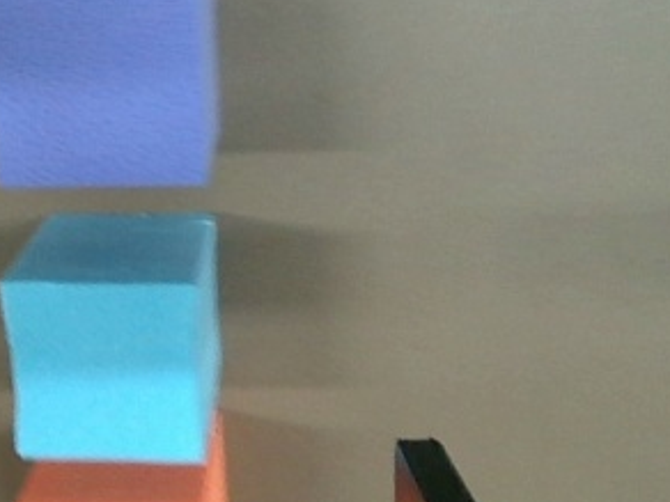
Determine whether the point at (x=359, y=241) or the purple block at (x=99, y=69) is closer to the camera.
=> purple block at (x=99, y=69)
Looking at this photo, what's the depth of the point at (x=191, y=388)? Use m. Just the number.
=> 0.257
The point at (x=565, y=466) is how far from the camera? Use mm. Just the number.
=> 349
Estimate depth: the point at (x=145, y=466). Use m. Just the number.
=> 0.305
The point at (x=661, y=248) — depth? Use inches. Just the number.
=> 12.5
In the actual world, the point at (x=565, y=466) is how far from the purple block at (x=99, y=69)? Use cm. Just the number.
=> 22.7
